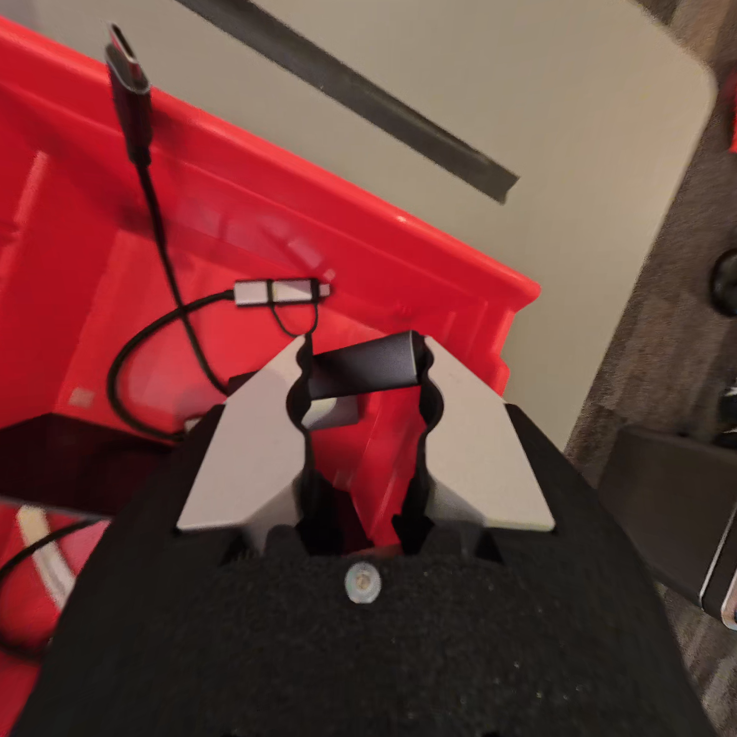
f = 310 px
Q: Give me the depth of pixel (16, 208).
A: approx. 4.8 inches
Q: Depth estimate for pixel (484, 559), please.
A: approx. 2.5 inches
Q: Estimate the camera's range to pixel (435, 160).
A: approx. 8.4 inches
